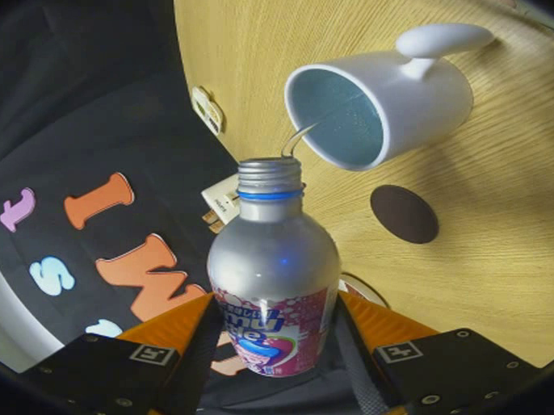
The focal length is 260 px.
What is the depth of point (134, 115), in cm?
69.7
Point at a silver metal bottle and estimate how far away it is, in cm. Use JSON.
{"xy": [273, 266], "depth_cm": 10.0}
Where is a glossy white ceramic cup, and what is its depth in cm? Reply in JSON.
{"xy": [391, 105], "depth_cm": 8.2}
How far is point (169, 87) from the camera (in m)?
0.733
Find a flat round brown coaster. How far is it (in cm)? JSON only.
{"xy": [405, 214], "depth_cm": 22.1}
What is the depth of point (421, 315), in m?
0.282
